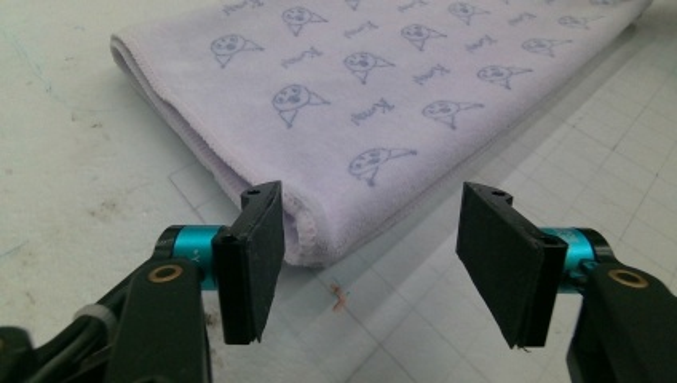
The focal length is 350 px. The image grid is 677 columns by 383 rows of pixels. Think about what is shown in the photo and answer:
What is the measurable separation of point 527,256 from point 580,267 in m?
0.013

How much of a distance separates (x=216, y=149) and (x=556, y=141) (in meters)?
0.188

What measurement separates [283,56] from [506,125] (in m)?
0.134

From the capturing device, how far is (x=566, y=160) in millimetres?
193

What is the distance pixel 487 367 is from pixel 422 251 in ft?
0.163

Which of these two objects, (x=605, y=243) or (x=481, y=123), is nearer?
(x=605, y=243)

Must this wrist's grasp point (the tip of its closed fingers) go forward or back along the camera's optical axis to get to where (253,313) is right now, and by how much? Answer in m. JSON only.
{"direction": "back", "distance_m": 0.040}

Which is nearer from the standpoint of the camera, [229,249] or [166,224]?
[229,249]

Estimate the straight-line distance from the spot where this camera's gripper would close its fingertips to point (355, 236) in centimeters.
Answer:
2.7

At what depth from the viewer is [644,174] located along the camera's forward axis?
19.2 cm

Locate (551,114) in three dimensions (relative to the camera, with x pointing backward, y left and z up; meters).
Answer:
(-0.216, -0.134, 0.049)

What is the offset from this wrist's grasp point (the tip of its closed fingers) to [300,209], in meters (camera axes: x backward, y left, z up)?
(-0.001, 0.022, 0.001)

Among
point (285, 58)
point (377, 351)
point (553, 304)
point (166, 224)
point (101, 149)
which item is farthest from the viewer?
point (285, 58)

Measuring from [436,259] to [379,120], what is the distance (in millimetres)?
74

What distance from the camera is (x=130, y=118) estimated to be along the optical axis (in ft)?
0.605

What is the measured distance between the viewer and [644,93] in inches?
9.36

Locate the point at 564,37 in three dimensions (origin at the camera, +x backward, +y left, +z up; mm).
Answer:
(-242, -159, 109)

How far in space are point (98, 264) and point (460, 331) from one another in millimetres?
145

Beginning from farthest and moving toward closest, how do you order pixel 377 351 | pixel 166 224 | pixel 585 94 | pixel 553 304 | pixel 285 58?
pixel 585 94 → pixel 285 58 → pixel 166 224 → pixel 377 351 → pixel 553 304

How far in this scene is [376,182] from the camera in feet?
0.475

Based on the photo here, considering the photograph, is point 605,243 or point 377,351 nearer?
point 605,243

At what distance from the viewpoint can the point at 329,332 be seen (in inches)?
5.08

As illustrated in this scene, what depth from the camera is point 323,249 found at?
4.77 inches

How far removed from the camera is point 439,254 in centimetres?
15.2

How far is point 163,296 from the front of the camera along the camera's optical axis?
0.200 feet

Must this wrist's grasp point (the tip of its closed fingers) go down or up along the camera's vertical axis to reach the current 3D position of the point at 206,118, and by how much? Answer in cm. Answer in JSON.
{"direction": "up", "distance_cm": 4.3}

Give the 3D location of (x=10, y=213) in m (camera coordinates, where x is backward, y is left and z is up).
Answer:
(-0.147, 0.140, -0.009)
